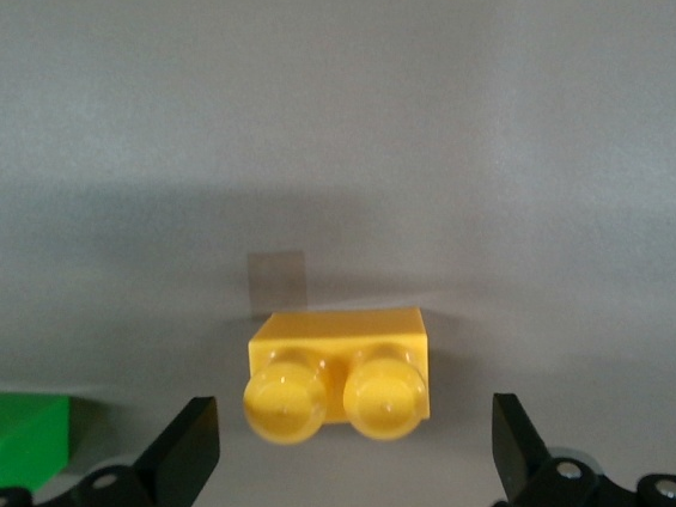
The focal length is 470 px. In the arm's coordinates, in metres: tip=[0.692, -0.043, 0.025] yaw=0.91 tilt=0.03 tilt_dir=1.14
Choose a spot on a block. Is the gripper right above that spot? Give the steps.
Block: at (339, 374)
Spot straight below the gripper: (357, 404)
Offset right in the picture ≈ -0.006 m
Offset up in the picture ≈ 0.011 m
Picture right, in the arm's axes = (cos(yaw), sin(yaw)) = (cos(0.91), sin(0.91)) = (0.614, 0.790)
Picture up, in the arm's axes = (-sin(yaw), cos(yaw)) = (-0.790, 0.614)
Move = offset right * picture right + offset up * picture up = -0.006 * (0.614, 0.790) + 0.011 * (-0.790, 0.614) = (-0.012, 0.002) m
New position = tip + move = (0.692, -0.043) + (-0.012, 0.002) = (0.680, -0.041) m
Distance to move = sqrt((-0.012)^2 + 0.002^2) = 0.012 m
Lined up (within 0.02 m)? 0.012 < 0.02, so yes
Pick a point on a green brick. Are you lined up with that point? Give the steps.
Green brick: at (34, 439)
Spot straight below the gripper: (357, 404)
Offset right in the picture ≈ -0.126 m
Offset up in the picture ≈ -0.018 m
Picture right, in the arm's axes = (cos(yaw), sin(yaw)) = (cos(0.91), sin(0.91)) = (0.614, 0.790)
Picture up, in the arm's axes = (-sin(yaw), cos(yaw)) = (-0.790, 0.614)
Move = offset right * picture right + offset up * picture up = -0.126 * (0.614, 0.790) + (-0.018) * (-0.790, 0.614) = (-0.063, -0.111) m
New position = tip + move = (0.692, -0.043) + (-0.063, -0.111) = (0.629, -0.154) m
Distance to move = sqrt((-0.063)^2 + (-0.111)^2) = 0.128 m
Lined up (within 0.02 m)? 0.128 >= 0.02, so no
